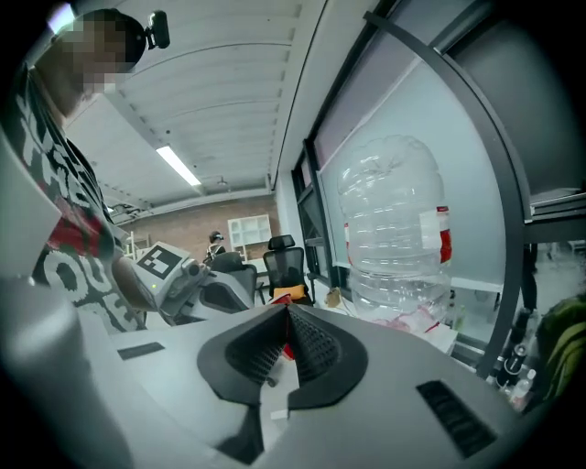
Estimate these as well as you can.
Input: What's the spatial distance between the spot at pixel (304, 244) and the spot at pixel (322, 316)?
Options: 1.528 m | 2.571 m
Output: 2.571 m
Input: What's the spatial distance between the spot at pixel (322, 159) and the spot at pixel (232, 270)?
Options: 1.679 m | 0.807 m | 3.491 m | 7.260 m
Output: 1.679 m
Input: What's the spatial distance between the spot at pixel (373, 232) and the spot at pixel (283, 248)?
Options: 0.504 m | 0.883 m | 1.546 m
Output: 1.546 m
